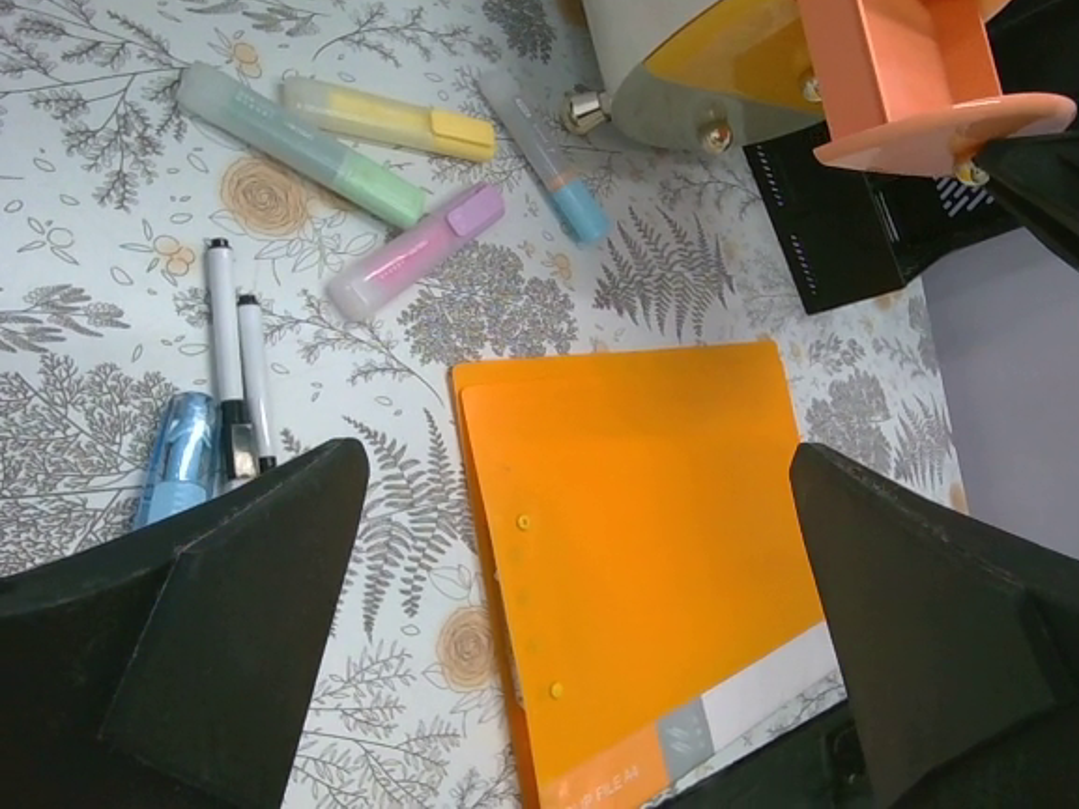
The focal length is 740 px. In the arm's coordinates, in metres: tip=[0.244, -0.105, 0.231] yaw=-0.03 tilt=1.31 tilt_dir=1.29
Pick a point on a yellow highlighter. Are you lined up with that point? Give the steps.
Yellow highlighter: pixel (339, 109)
Where the gripper would land if it went straight down: (226, 533)
Error right in the image ≈ 0.014 m
Error up in the image ≈ 0.206 m
Image right, in the arm's axes = (cos(yaw), sin(yaw)) = (cos(-0.03), sin(-0.03)) = (1.000, -0.030)
Image up, in the arm's axes = (-sin(yaw), cos(yaw)) = (0.030, 1.000)
Move = error right * image right + error up * image up = 0.014 * (1.000, -0.030) + 0.206 * (0.030, 1.000) = (0.020, 0.206) m
Target = tip + move = (0.244, -0.105) + (0.020, 0.206) = (0.264, 0.101) m
Length of the move = sqrt(0.020^2 + 0.206^2) = 0.207 m
Lined up (within 0.02 m)? 0.207 >= 0.02, so no
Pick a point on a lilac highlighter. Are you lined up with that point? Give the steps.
Lilac highlighter: pixel (359, 290)
Where the gripper would land if it went straight down: (226, 533)
Error right in the image ≈ 0.037 m
Error up in the image ≈ 0.114 m
Image right, in the arm's axes = (cos(yaw), sin(yaw)) = (cos(-0.03), sin(-0.03)) = (1.000, -0.030)
Image up, in the arm's axes = (-sin(yaw), cos(yaw)) = (0.030, 1.000)
Move = error right * image right + error up * image up = 0.037 * (1.000, -0.030) + 0.114 * (0.030, 1.000) = (0.040, 0.113) m
Target = tip + move = (0.244, -0.105) + (0.040, 0.113) = (0.284, 0.008) m
Length of the move = sqrt(0.040^2 + 0.113^2) = 0.120 m
Lined up (within 0.02 m)? 0.120 >= 0.02, so no
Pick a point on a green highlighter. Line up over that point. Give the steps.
Green highlighter: pixel (214, 98)
Where the gripper would land if it went straight down: (226, 533)
Error right in the image ≈ -0.041 m
Error up in the image ≈ 0.184 m
Image right, in the arm's axes = (cos(yaw), sin(yaw)) = (cos(-0.03), sin(-0.03)) = (1.000, -0.030)
Image up, in the arm's axes = (-sin(yaw), cos(yaw)) = (0.030, 1.000)
Move = error right * image right + error up * image up = -0.041 * (1.000, -0.030) + 0.184 * (0.030, 1.000) = (-0.035, 0.185) m
Target = tip + move = (0.244, -0.105) + (-0.035, 0.185) = (0.209, 0.080) m
Length of the move = sqrt((-0.035)^2 + 0.185^2) = 0.188 m
Lined up already (within 0.02 m)? 0.188 >= 0.02, so no
